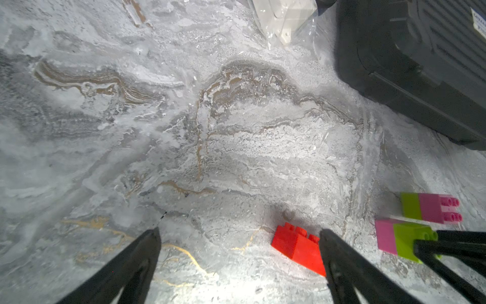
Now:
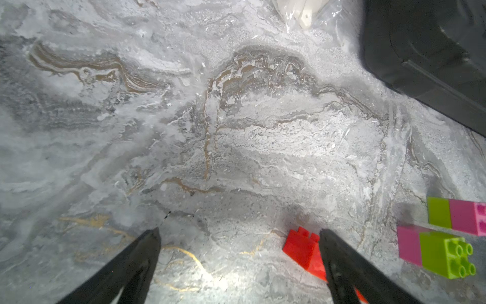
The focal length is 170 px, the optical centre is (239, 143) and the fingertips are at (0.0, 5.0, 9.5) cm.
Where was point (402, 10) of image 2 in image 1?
[366, 30]
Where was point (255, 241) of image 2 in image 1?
[245, 237]
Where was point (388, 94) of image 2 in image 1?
[362, 101]
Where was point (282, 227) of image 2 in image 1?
[270, 223]
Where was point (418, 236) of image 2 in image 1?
[394, 228]
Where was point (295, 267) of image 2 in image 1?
[284, 261]
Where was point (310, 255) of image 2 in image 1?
[295, 247]
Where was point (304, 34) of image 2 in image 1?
[284, 49]
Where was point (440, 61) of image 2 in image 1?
[399, 73]
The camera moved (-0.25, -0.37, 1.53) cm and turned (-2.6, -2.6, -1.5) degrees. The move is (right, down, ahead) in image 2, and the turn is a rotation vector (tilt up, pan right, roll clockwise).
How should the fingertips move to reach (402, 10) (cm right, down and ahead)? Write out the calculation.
In image 1: (366, 30)
Lens distortion: small
Without the rotation = (366, 30) rotated by (2.6, 2.6, 1.5) degrees = (386, 18)
Disparity in x = 386 − 402 = -16 px
Pixels from centre = 386 − 239 = 147 px
Depth = (focal length × move right − pixels from centre × move ahead) / disparity = (170 × (-0.25) − 147 × 1.53) / (-16) = (-42.5 − 224.91) / (-16) = -267.41 / (-16) = 16.7 cm
Right of the camera ≈ 16.1 cm
Down from the camera ≈ -12.2 cm
Offset = (right, down, depth) − fingertips = (16.1, -12.2, 16.7) − (0.0, 5.0, 9.5) = (16.1, -17.2, 7.2) cm
Between the fingers? no
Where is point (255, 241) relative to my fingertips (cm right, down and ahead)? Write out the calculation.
In image 1: (245, 237)
Lens distortion: small
Without the rotation = (245, 237) rotated by (2.6, 2.6, 1.5) degrees = (250, 228)
Disparity in y = 228 − 241 = -13 px
Pixels from centre = 228 − 143 = 85 px
Depth = (focal length × move down − pixels from centre × move ahead) / disparity = (170 × (-0.37) − 85 × 1.53) / (-13) = (-62.9 − 130.05) / (-13) = -192.95 / (-13) = 14.8 cm
Right of the camera ≈ 1.4 cm
Down from the camera ≈ 7.9 cm
Offset = (right, down, depth) − fingertips = (1.4, 7.9, 14.8) − (0.0, 5.0, 9.5) = (1.4, 2.9, 5.3) cm
Between the fingers? no
